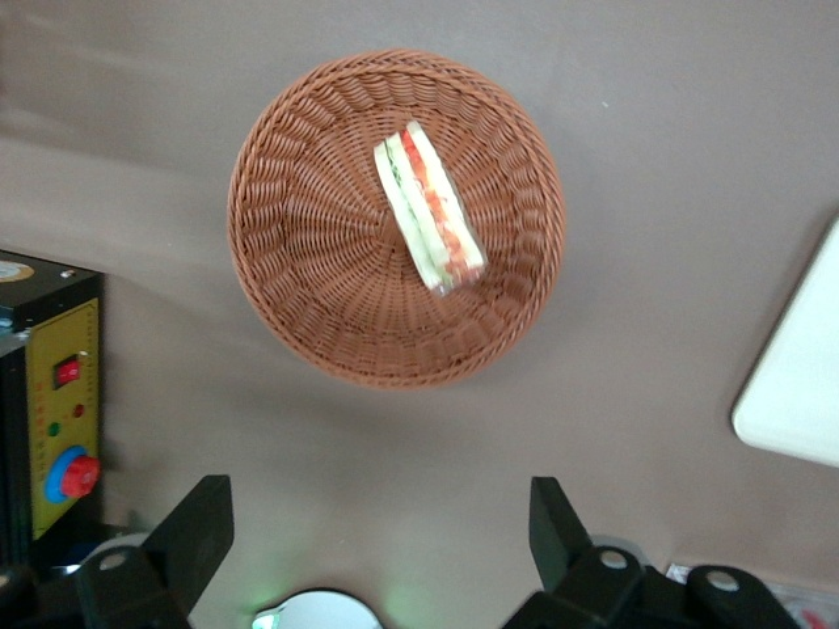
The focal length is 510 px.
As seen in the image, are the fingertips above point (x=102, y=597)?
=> Yes.
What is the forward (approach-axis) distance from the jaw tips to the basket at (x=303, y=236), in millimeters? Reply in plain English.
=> Along where the gripper points, the separation between its tips and the basket at (x=303, y=236) is 343 mm.
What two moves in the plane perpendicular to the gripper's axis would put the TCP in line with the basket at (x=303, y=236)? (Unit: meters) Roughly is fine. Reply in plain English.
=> To line the gripper up with the basket at (x=303, y=236) in its own frame, it should move 0.10 m left and 0.08 m up.
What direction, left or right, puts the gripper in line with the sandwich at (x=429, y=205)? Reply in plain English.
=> Measured against the claw, the sandwich at (x=429, y=205) lies right.
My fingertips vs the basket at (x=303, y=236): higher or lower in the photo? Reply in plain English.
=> In the photo, the fingertips appear lower than the basket at (x=303, y=236).
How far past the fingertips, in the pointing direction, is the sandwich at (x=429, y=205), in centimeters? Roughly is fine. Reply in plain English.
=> Only counting the approach direction, the sandwich at (x=429, y=205) is forward of the fingertip plane by 25 cm.
